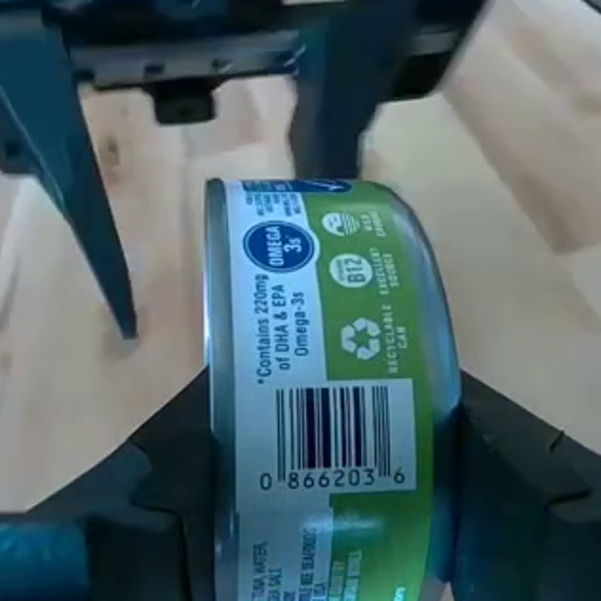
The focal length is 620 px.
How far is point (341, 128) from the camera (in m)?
0.170
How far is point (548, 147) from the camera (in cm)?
24.9
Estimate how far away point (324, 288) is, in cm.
9.1
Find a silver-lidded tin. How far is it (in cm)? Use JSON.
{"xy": [329, 337], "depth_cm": 8.7}
